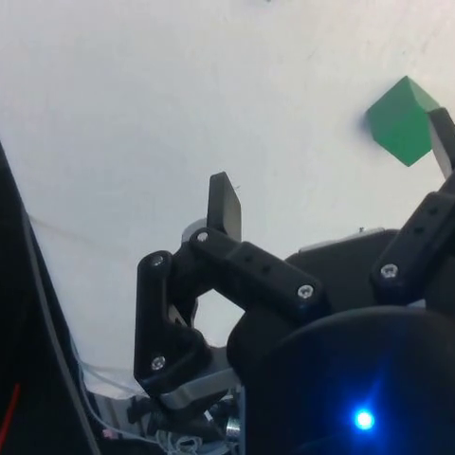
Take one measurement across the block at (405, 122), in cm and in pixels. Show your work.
True size ≈ 6.5 cm
Edges: (382, 146), (431, 97)
Size in the image = √((431 - 382)² + (146 - 97)²) = 69 px
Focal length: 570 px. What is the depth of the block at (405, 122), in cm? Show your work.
Depth = focal length · true size / size in the image = 570 · 6.5 / 69 = 53.7 cm
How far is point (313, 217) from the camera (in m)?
0.65
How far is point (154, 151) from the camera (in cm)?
59.3
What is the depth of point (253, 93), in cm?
54.6
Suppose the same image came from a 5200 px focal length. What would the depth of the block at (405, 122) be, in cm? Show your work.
Depth = focal length · true size / size in the image = 5200 · 6.5 / 69 = 489.9 cm
